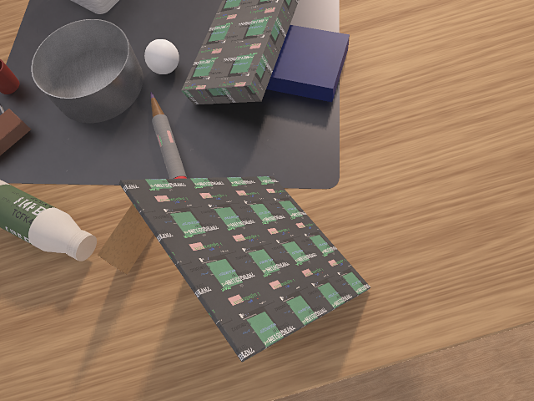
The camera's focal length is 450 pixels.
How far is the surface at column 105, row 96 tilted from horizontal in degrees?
89
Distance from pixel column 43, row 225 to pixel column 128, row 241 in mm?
92
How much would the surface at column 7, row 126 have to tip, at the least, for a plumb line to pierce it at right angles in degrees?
1
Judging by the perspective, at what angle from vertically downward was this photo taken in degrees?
24
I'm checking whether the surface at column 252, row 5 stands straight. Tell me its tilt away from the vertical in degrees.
68
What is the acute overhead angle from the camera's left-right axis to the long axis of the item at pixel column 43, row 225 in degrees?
27
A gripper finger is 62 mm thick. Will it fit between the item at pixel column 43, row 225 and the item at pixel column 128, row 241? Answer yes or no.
No.
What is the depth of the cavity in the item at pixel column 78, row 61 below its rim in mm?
48
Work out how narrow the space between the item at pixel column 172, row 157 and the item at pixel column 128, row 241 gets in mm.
32
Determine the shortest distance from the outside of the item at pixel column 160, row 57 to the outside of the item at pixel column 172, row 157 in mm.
27
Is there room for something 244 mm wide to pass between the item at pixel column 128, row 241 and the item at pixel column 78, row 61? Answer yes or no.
No.
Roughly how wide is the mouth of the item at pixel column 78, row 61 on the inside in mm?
119
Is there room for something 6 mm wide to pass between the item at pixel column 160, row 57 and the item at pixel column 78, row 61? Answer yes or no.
Yes.
